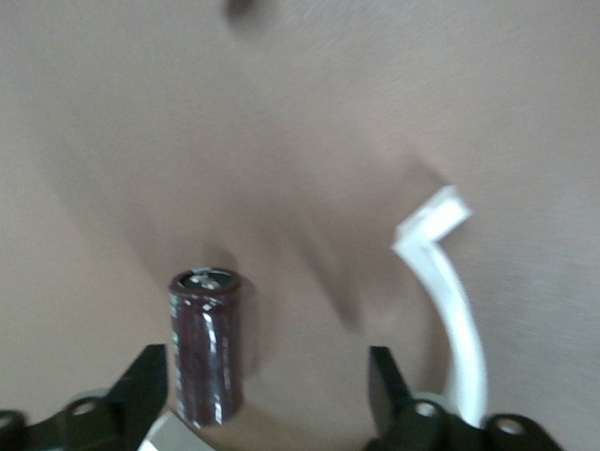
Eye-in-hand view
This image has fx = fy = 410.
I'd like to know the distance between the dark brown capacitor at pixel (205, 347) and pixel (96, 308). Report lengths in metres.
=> 0.078
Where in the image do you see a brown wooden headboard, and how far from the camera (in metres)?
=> Not in frame.
